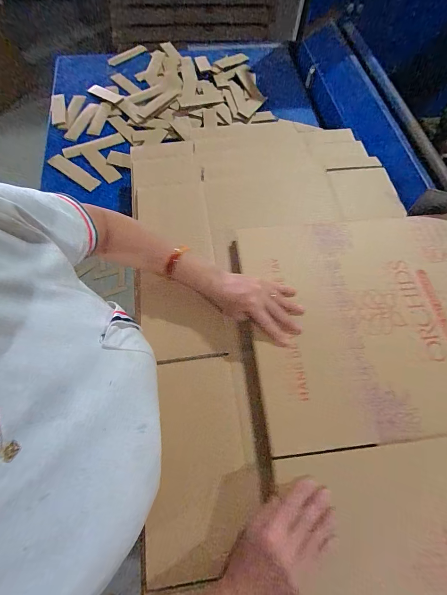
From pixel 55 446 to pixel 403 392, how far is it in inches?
16.98

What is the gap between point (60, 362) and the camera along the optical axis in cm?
23.7

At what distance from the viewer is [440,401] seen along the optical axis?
405 millimetres

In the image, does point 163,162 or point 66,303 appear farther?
point 163,162

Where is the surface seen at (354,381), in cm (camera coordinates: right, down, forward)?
(19.0, 12.2, 41.8)

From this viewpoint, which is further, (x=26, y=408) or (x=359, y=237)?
(x=359, y=237)

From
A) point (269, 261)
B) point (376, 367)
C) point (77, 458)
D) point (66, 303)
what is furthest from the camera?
point (269, 261)

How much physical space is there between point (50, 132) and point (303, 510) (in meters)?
0.983

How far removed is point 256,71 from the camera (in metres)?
0.955

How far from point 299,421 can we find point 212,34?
0.806 metres

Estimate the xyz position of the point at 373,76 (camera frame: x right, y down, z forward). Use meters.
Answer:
(0.424, -0.628, 0.815)

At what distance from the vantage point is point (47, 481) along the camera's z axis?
209 millimetres

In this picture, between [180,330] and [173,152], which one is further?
[173,152]

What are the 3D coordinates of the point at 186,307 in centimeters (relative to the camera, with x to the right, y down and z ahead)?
(-6.2, 1.7, 48.4)

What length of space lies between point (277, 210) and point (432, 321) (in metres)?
0.332

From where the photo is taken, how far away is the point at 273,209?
579mm

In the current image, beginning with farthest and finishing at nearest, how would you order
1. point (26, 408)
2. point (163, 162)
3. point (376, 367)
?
point (163, 162), point (376, 367), point (26, 408)

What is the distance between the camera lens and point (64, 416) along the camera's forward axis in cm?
22.9

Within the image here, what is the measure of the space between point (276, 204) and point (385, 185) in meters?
0.251

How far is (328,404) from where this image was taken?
1.324ft

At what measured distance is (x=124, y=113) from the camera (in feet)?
2.619

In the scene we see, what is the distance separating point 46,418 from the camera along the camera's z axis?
218 mm

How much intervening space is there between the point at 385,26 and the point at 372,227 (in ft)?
2.519
